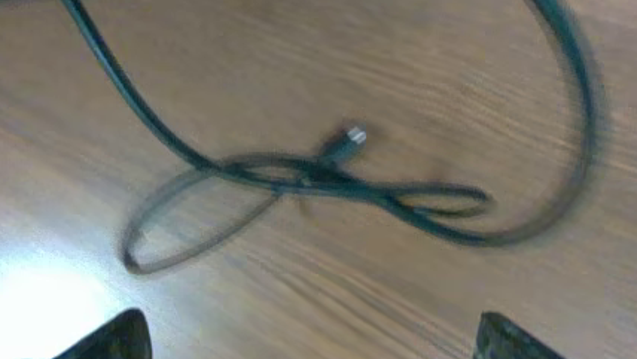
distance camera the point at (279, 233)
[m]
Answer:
0.372
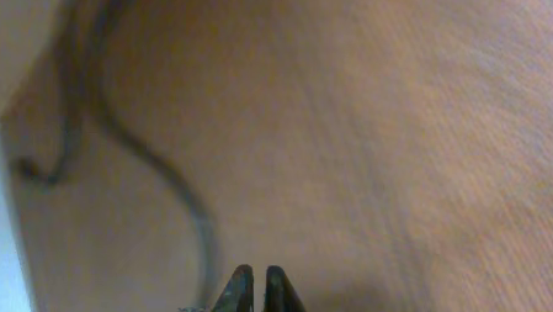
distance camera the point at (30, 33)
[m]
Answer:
0.331
